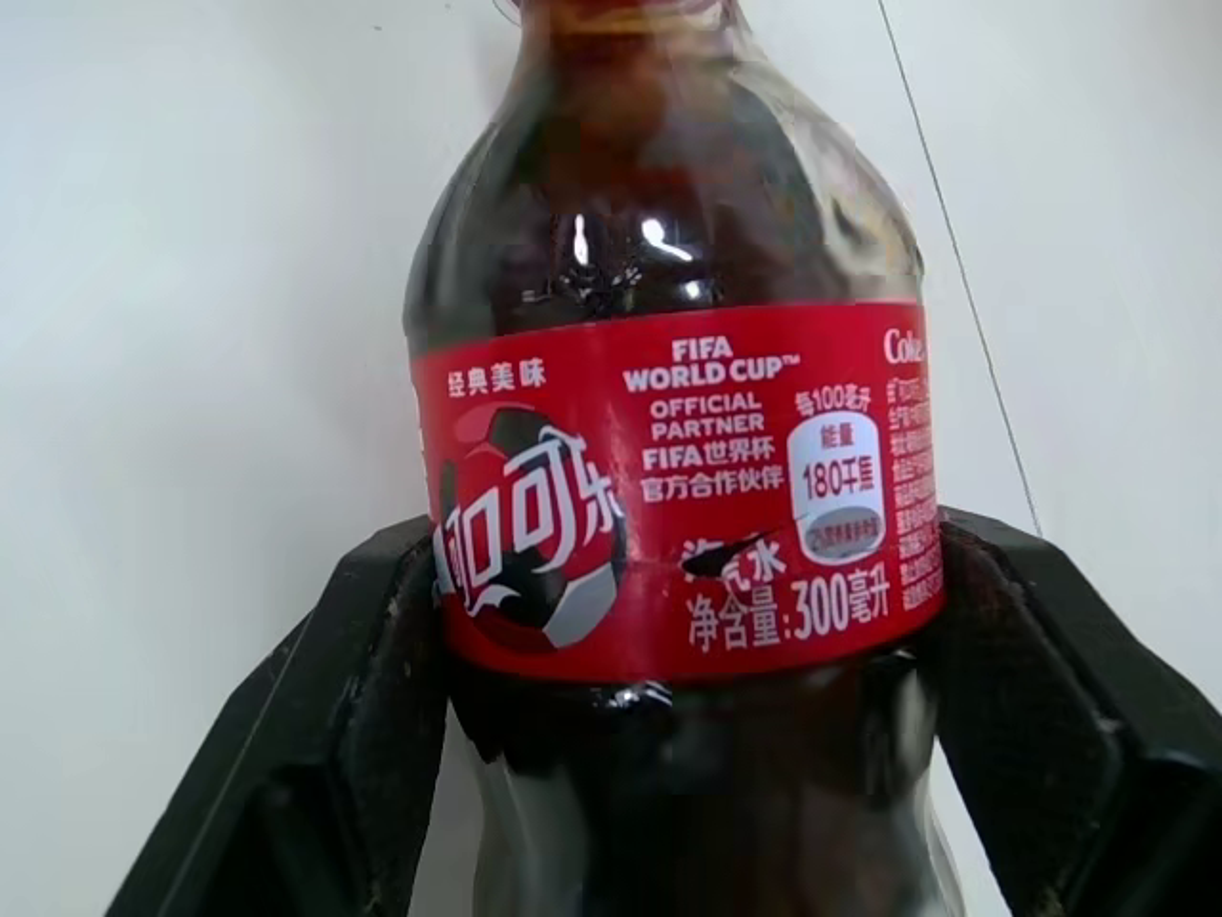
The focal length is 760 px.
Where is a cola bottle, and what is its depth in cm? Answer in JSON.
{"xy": [663, 323], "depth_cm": 6.7}
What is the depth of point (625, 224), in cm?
7.0
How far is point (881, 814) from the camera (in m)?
0.07
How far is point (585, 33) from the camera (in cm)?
8.0
